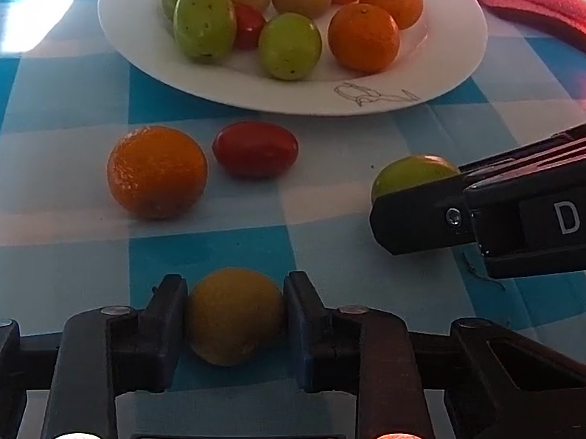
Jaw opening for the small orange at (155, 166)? about 3.3 centimeters
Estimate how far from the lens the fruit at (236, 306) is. about 13.7 centimeters
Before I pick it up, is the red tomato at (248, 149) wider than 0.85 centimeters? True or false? true
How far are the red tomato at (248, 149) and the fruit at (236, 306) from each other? about 7.4 centimeters
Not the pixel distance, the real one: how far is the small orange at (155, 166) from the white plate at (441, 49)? about 15.7 centimeters
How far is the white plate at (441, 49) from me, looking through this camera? about 25.4 centimeters
